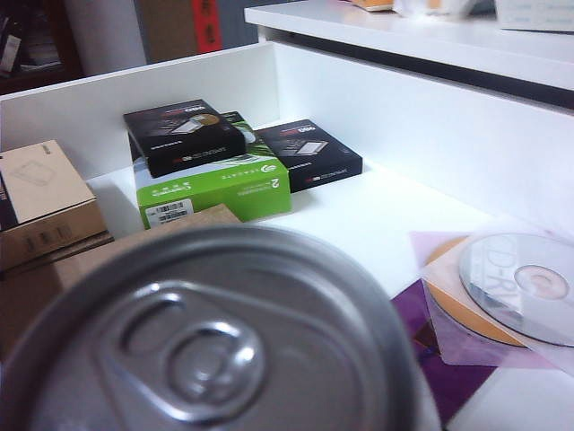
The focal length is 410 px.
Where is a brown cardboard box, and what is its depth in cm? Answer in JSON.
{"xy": [48, 206], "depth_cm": 32.2}
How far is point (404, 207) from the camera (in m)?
0.420
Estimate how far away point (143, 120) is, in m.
0.463
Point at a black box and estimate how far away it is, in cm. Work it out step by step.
Position in the image: (186, 135)
Edge pixels: (135, 147), (228, 122)
Size in the image = sqrt((228 - 135)^2 + (147 - 122)^2) = 96 px
Real size: about 9.9 cm
Depth = focal length * real size / size in the image = 410 * 9.9 / 96 = 42.3 cm
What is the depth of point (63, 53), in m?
1.805
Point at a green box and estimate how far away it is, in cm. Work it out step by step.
Position in the image: (249, 181)
Edge pixels: (135, 178), (280, 161)
Size in the image = sqrt((280 - 135)^2 + (178 - 161)^2) = 146 px
Real size: about 14.0 cm
Depth = focal length * real size / size in the image = 410 * 14.0 / 146 = 39.3 cm
